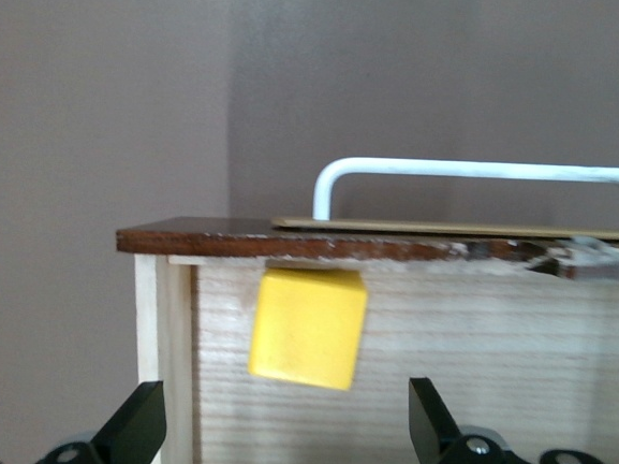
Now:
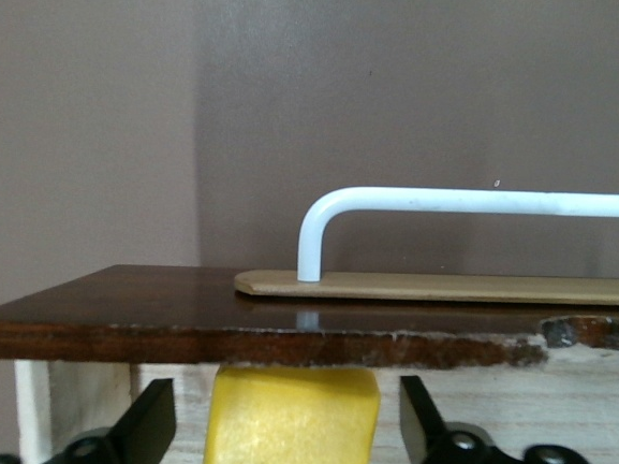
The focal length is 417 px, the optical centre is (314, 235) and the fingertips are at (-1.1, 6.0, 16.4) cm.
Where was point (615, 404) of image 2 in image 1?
[539, 320]
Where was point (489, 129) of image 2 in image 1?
[463, 119]
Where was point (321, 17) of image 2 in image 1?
[329, 30]
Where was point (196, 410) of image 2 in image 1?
[238, 321]
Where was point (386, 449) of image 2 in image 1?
[374, 351]
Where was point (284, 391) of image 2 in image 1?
[307, 283]
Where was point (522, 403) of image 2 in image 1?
[473, 318]
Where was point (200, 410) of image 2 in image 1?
[240, 321]
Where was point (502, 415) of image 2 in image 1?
[458, 327]
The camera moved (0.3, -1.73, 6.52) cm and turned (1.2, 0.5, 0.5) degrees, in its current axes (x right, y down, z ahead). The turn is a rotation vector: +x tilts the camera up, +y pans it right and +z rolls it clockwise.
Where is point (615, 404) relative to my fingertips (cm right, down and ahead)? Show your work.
Same point in image 1: (539, 320)
Lens distortion: small
Corrected for the turn = (539, 320) rotated by (-1.2, -0.5, -0.5) degrees = (536, 327)
Shift in x = 536 - 615 = -79 px
Pixels from centre = 536 - 314 = 222 px
Depth = (focal length · move right - pixels from centre · move ahead) / shift = (417 · 0.3 - 222 · 6.52) / (-79) = (125.1 - 1447.44) / (-79) = -1322.34 / (-79) = 16.7 cm
Right of the camera = (x - centre x) · depth / focal length = (615 - 314) · 16.7 / 417 = 12.1 cm
Down from the camera = (y - centre y) · depth / focal length = (404 - 235) · 16.7 / 417 = 6.8 cm
Offset = (right, down, depth) - fingertips = (12.1, 6.8, 16.7) - (-1.1, 6.0, 16.4) = (13.2, 0.8, 0.3) cm
If I closed now, would that point be between the fingertips? no
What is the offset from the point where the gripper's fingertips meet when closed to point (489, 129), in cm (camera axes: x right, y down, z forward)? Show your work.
Same point in image 1: (463, 119)
Lens distortion: small
Corrected for the turn = (463, 119) rotated by (-1.2, -0.5, -0.5) degrees = (457, 127)
Shift in x = 457 - 489 = -32 px
Pixels from centre = 457 - 314 = 143 px
Depth = (focal length · move right - pixels from centre · move ahead) / shift = (417 · 0.3 - 143 · 6.52) / (-32) = (125.1 - 932.36) / (-32) = -807.26 / (-32) = 25.2 cm
Right of the camera ≈ 10.7 cm
Down from the camera ≈ -6.5 cm
Offset = (right, down, depth) - fingertips = (10.7, -6.5, 25.2) - (-1.1, 6.0, 16.4) = (11.8, -12.5, 8.8) cm
If I closed now, would that point be between the fingertips? no
